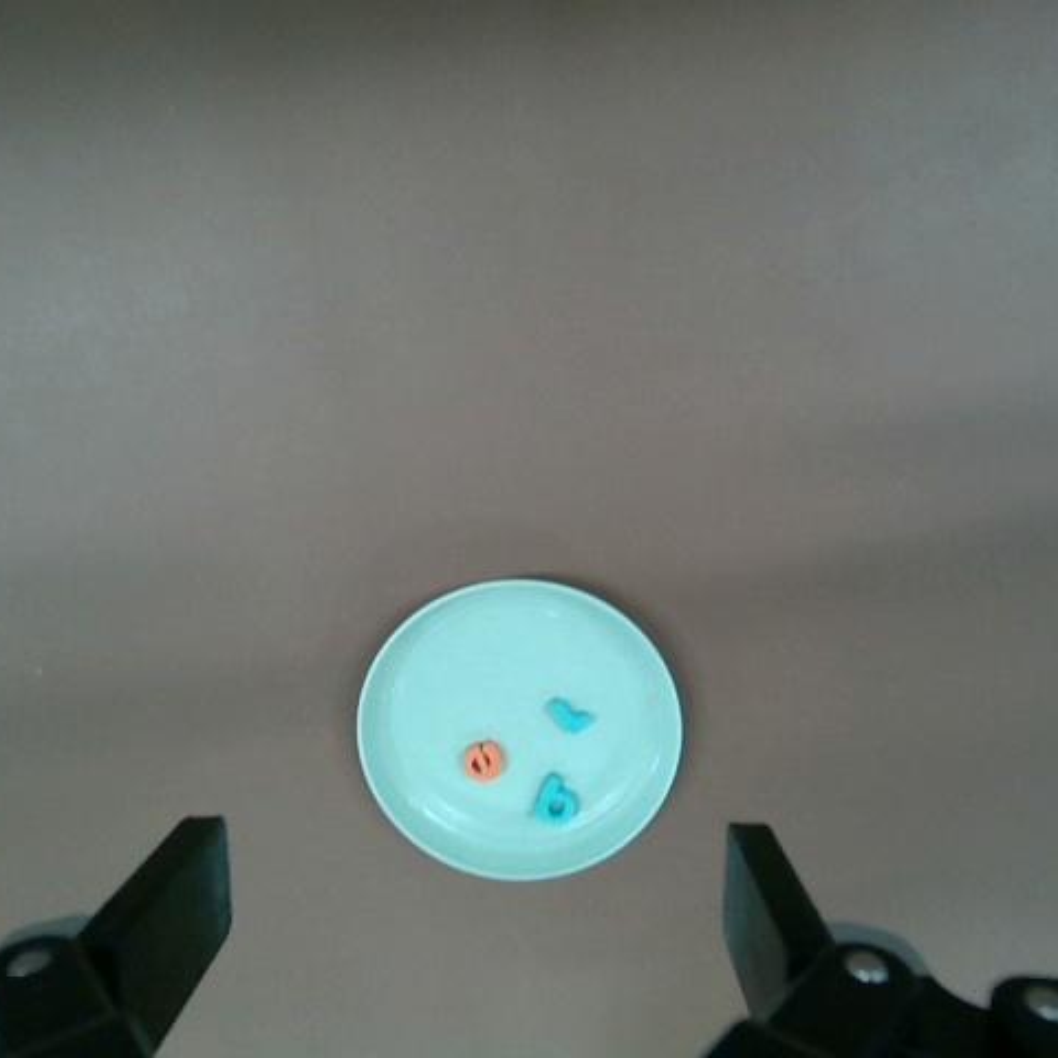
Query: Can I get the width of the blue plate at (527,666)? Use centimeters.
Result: approximately 19.8cm
